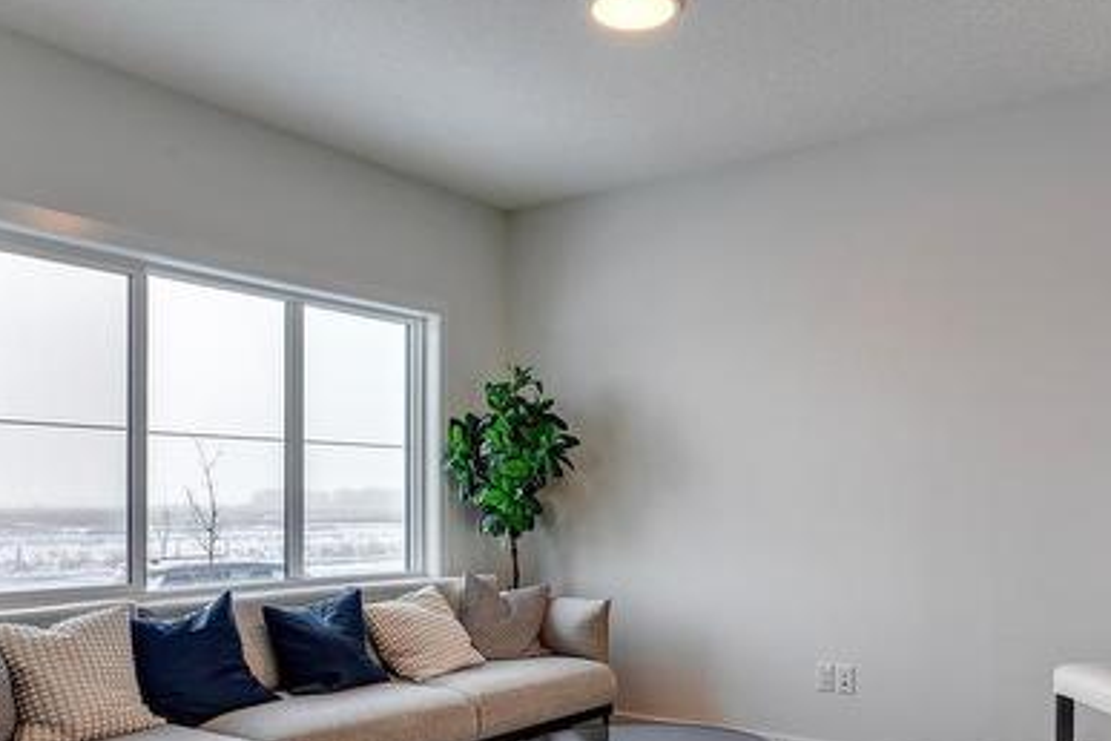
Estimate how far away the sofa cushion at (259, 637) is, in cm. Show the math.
Opposite edges: (250, 597), (268, 688)
Physical size ≈ 34.6 cm
Apparent size = √((268 - 250)² + (688 - 597)²) = 93 px
Focal length ≈ 980 px
Depth = focal length · physical size / apparent size = 980 · 34.6 / 93 = 364.6 cm
